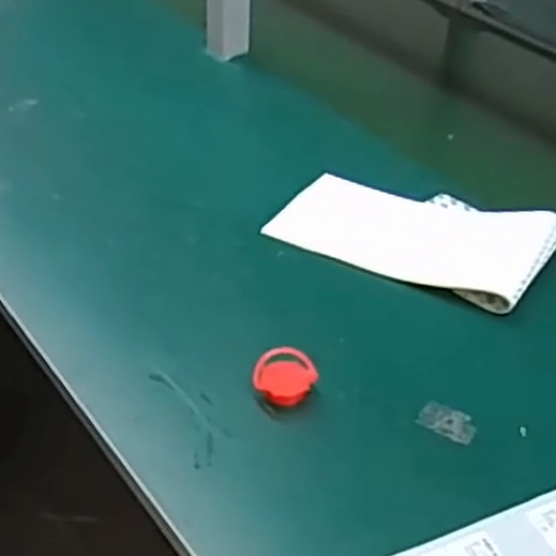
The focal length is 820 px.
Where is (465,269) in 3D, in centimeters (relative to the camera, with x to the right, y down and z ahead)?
(15.5, -0.7, 67.7)

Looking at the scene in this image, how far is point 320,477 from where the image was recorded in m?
0.521

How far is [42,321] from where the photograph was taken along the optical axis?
0.634 m

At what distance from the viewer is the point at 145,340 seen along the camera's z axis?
638 mm

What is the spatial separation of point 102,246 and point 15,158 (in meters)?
0.158

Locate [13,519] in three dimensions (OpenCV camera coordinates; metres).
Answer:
(-0.368, 0.335, 1.128)

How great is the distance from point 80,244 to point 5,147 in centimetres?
17.0

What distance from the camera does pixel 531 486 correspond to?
20.26 inches

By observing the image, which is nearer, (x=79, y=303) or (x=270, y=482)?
(x=270, y=482)

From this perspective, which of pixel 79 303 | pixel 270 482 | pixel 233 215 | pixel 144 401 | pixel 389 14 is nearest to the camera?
pixel 270 482

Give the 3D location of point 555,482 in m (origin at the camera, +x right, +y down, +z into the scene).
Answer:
(0.181, 0.133, 0.518)

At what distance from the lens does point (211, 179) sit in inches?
31.61

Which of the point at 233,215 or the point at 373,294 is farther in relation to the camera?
the point at 233,215

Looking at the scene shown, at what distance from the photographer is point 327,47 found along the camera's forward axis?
1.211 m

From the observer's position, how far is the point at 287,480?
1.711ft

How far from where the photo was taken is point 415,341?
627 mm

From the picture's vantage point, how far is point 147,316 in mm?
655

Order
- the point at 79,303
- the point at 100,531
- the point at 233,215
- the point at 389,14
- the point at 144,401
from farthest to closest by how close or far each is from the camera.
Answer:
the point at 389,14
the point at 100,531
the point at 233,215
the point at 79,303
the point at 144,401

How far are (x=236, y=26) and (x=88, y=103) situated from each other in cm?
19.7

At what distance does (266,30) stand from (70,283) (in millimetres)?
634

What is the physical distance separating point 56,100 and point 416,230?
440 mm

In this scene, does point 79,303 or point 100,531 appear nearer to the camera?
point 79,303

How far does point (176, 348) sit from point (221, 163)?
0.857 ft
